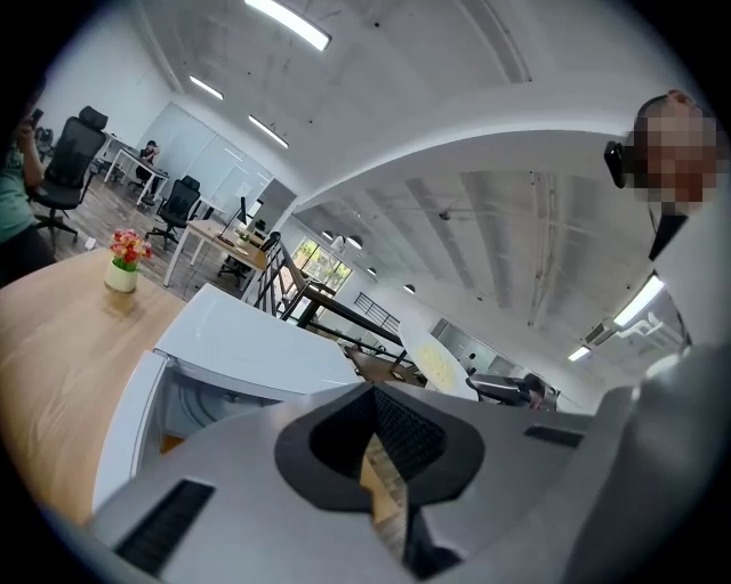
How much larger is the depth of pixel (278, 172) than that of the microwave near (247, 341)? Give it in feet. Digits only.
11.0
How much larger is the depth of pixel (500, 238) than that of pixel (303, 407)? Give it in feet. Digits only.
8.5
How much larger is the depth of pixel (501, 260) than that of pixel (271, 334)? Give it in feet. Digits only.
8.9
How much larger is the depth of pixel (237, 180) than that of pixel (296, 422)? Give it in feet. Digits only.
10.3
